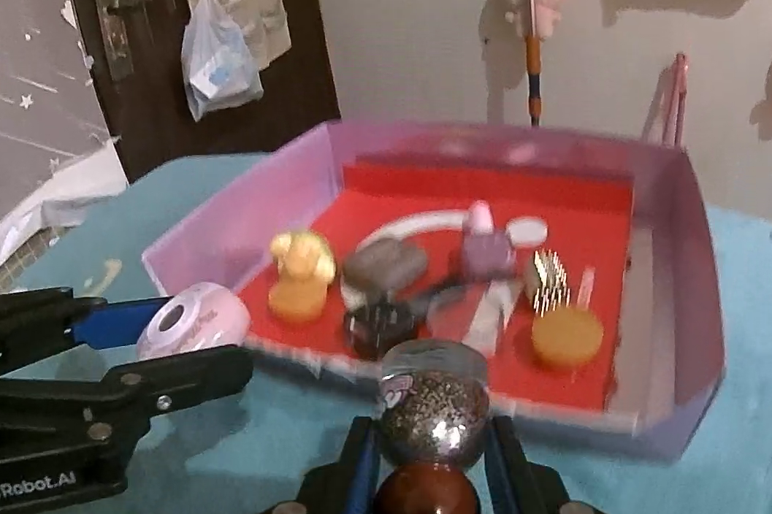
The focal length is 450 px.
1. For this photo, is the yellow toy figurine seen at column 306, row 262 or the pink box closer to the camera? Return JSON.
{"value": "pink box"}
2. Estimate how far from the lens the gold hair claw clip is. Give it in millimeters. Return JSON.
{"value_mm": 246}
